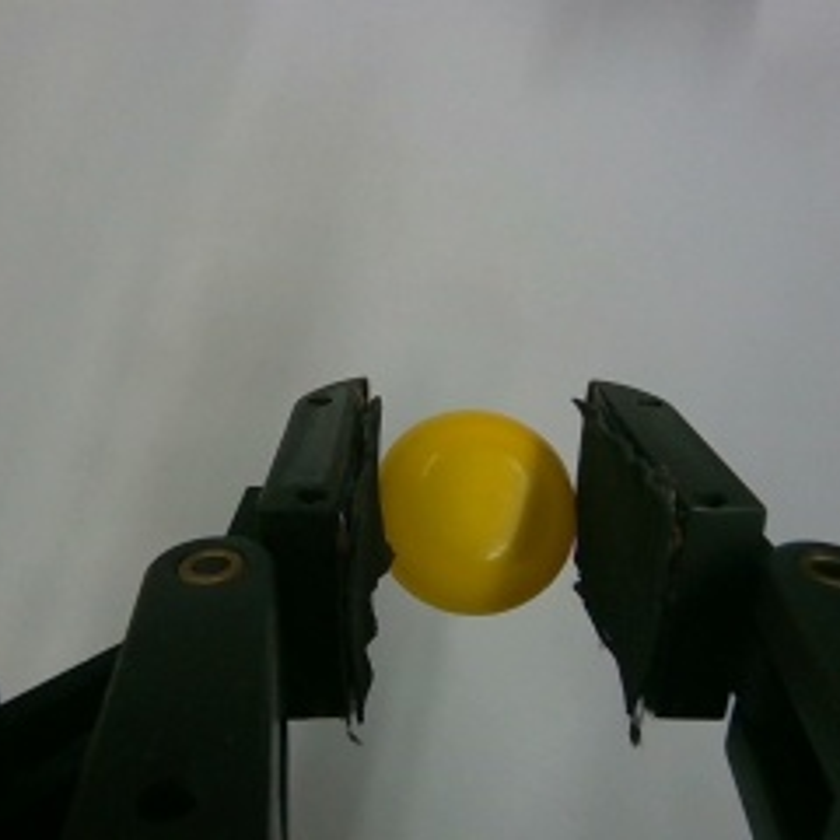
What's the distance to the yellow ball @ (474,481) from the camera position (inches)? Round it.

4in.

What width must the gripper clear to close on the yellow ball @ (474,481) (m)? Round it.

0.02m.

